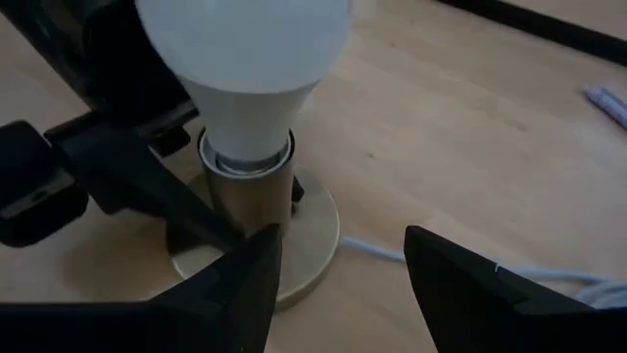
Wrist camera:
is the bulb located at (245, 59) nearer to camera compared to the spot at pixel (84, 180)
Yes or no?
Yes.
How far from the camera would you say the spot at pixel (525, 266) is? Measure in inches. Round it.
Roughly 8 in.
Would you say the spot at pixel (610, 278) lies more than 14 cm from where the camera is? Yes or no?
Yes.
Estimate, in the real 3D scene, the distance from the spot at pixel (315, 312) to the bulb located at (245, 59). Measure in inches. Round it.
Roughly 5 in.
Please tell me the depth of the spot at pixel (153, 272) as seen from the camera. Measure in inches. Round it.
Roughly 7 in.
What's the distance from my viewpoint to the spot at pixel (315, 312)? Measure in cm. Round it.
Roughly 17 cm.
